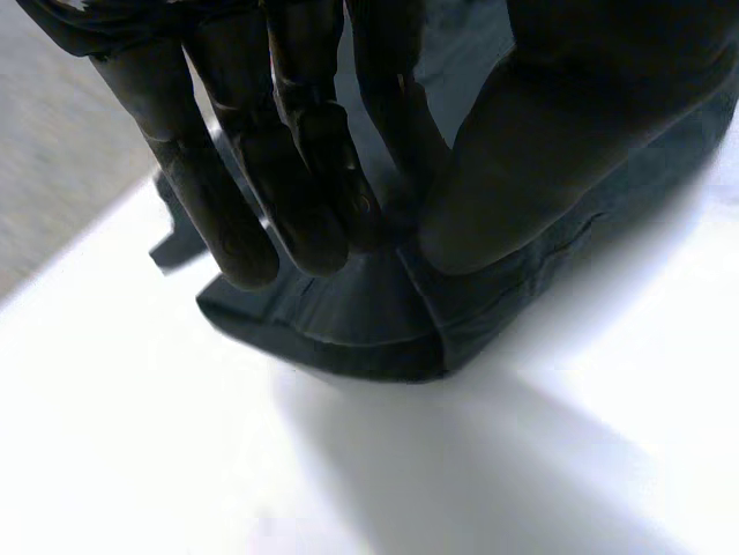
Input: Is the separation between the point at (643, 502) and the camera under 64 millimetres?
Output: No.
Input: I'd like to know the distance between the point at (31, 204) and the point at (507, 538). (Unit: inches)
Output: 26.5
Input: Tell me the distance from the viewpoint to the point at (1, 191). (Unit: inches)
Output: 21.9
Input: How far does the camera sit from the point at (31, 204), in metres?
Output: 0.579
